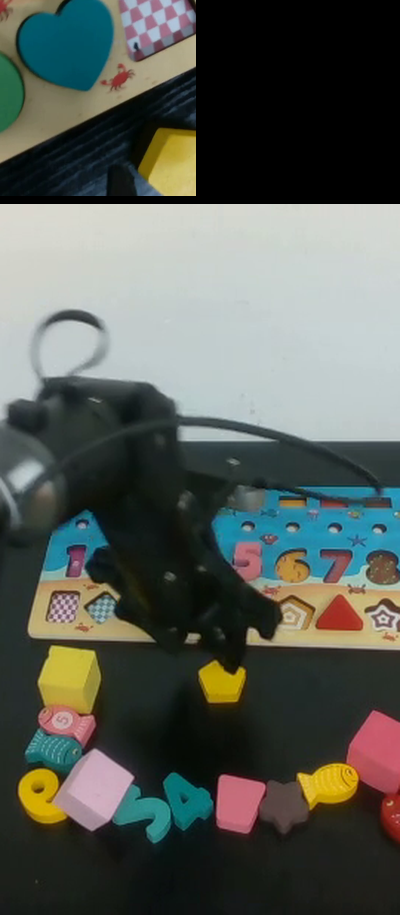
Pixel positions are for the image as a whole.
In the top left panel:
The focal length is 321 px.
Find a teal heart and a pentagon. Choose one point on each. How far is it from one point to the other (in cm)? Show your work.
Teal heart: pixel (67, 41), depth: about 12.5 cm
Pentagon: pixel (181, 166), depth: about 14.4 cm
Gap across the image: about 7.2 cm
Depth gap = 14.4 - 12.5 = 1.9 cm
Total distance = sqrt(gap across the image^2 + depth gap^2) = sqrt(7.2^2 + 1.9^2) = 7.4 cm
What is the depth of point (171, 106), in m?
0.152
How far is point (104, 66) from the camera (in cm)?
12.9
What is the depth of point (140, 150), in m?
0.150
